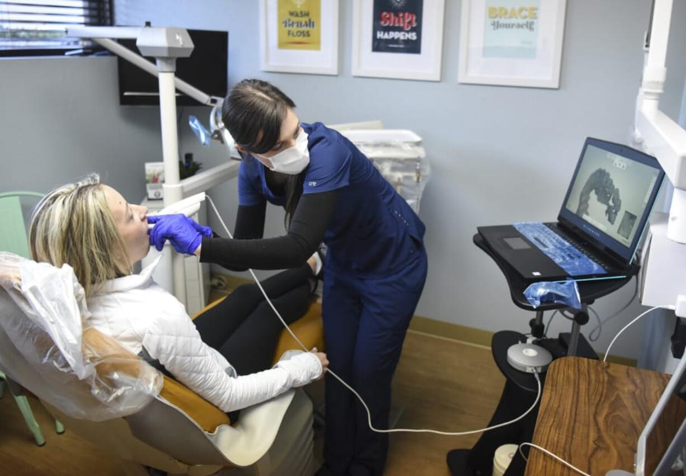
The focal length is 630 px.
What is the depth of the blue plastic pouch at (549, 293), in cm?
148.1
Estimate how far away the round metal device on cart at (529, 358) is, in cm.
171.2
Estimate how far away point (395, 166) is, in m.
2.197
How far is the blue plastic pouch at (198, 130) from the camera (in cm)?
202.7
